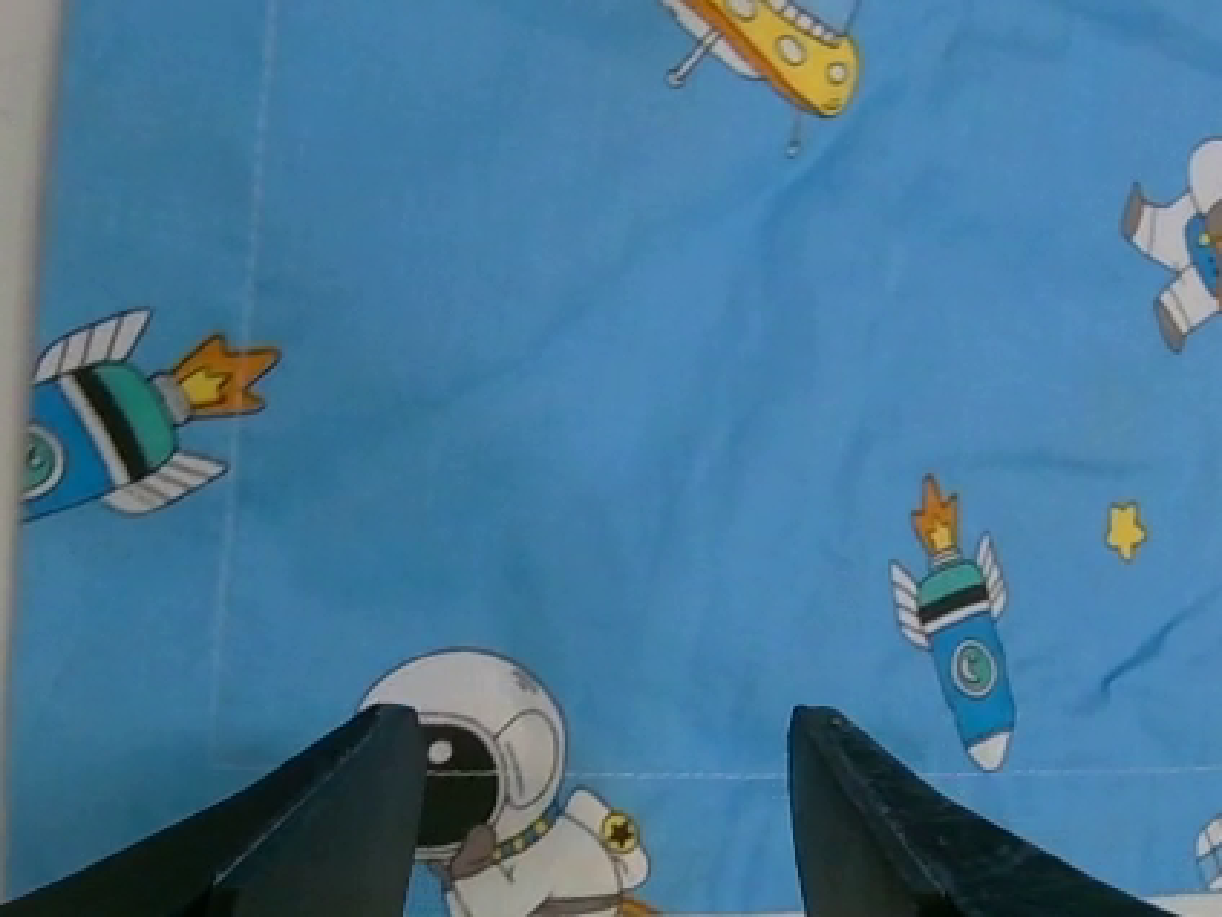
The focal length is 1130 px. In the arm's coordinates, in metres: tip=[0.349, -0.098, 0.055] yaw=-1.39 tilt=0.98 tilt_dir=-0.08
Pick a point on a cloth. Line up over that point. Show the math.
Cloth: pixel (629, 327)
Going straight down, the gripper lands at: (514, 710)
Offset right in the image ~ 0.019 m
Offset up in the image ~ 0.066 m
Image right, in the arm's axes = (cos(yaw), sin(yaw)) = (cos(-1.39), sin(-1.39)) = (0.180, -0.984)
Image up, in the arm's axes = (-sin(yaw), cos(yaw)) = (0.984, 0.180)
Move = offset right * image right + offset up * image up = 0.019 * (0.180, -0.984) + 0.066 * (0.984, 0.180) = (0.068, -0.007) m
Goal = tip + move = (0.349, -0.098) + (0.068, -0.007) = (0.417, -0.105) m
Distance to move = sqrt(0.068**2 + (-0.007)**2) = 0.068 m
Lined up before the move (within 0.02 m)? 0.068 >= 0.02, so no
